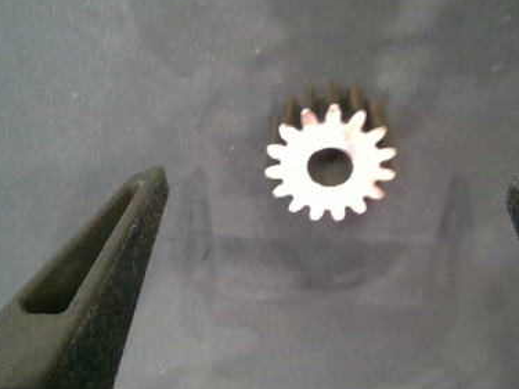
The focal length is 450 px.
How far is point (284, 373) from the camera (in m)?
0.241
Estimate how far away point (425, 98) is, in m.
0.156
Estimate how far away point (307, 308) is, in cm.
21.4
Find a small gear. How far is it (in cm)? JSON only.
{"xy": [338, 136], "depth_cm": 14.1}
